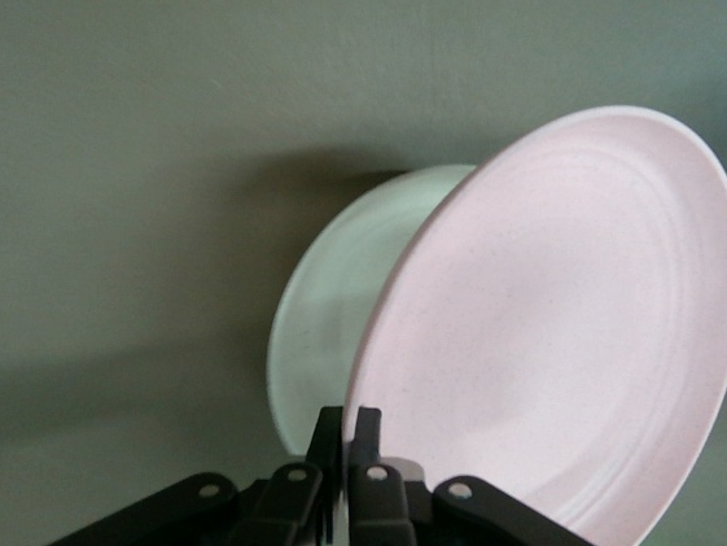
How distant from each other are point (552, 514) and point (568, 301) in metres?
0.095

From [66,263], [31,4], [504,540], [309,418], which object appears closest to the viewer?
[504,540]

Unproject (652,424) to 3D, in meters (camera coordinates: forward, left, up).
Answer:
(0.212, -0.125, -0.066)

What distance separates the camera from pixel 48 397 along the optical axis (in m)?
0.232

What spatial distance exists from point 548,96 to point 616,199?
153 mm

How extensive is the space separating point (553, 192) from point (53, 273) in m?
0.206

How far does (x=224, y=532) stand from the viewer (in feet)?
0.361

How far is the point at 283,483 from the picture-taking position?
0.118 metres

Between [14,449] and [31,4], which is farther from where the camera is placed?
[14,449]

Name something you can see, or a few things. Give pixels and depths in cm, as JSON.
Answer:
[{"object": "beige plate", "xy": [331, 315], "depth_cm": 25.3}, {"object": "pink plate", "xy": [569, 327], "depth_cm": 18.8}]

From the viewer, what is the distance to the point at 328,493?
0.131 m

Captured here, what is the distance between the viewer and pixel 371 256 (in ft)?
0.843

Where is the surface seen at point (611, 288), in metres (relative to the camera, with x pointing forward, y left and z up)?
(0.189, -0.095, -0.006)

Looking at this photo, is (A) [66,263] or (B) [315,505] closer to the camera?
(B) [315,505]

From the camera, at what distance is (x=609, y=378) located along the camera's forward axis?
0.670ft

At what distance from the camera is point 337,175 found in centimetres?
25.9

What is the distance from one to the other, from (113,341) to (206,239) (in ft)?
0.209

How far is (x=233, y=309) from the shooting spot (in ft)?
0.839
